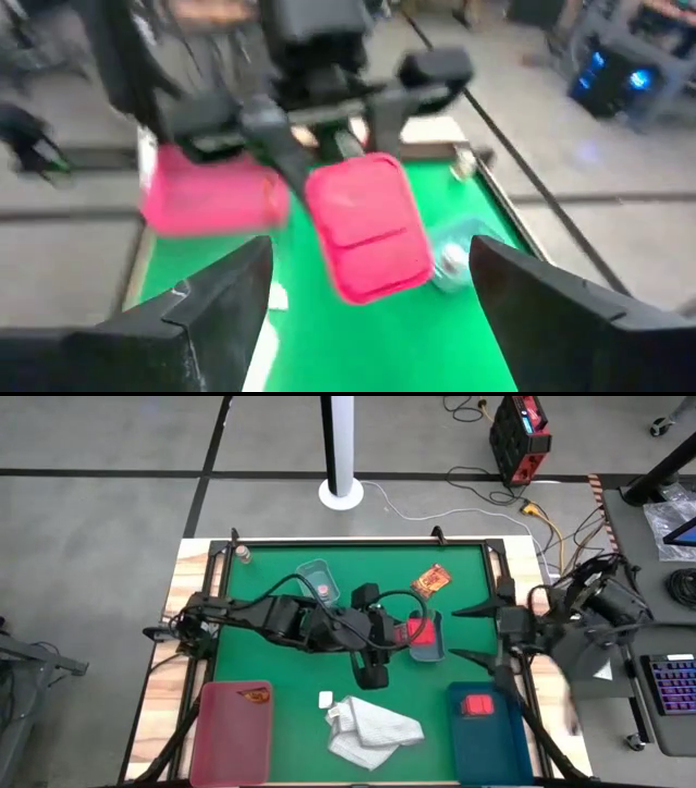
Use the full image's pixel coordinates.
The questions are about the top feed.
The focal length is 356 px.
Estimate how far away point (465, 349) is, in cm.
55.1
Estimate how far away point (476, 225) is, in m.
0.686
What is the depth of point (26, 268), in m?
1.422
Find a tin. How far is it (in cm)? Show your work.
Location: (369, 222)
Endpoints: (347, 159), (391, 294)
Span in the image = √((391 - 347)² + (294 - 159)²) = 142 px
Actual span ≈ 6.6 cm
Depth = focal length · actual span / span in the image = 356 · 6.6 / 142 = 16.5 cm
